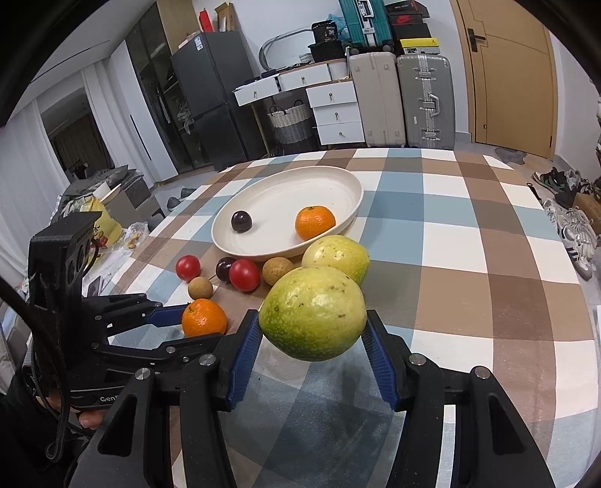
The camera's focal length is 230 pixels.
depth of the yellow-green guava	8.4 centimeters.
the yellow-green guava width	4.3 centimeters.
the fridge camera distance	174.9 centimeters.
the fridge at column 210, row 98 to the yellow-green guava at column 314, row 317 dist	256.8 centimeters.
